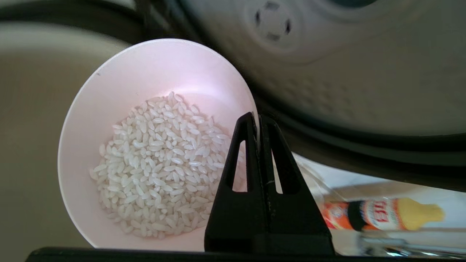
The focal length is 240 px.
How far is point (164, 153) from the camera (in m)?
0.172
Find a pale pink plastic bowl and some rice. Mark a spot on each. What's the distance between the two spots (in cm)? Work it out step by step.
Pale pink plastic bowl: pixel (164, 66), depth ≈ 16.4 cm
Rice: pixel (156, 175), depth ≈ 17.0 cm
Gap across the image ≈ 7.8 cm
Depth gap = 17.0 - 16.4 = 0.6 cm
Total distance = √(gap across the image² + depth gap²) = √(7.8² + 0.6²) = 7.8 cm
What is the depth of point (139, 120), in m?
0.176
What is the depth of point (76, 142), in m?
0.160
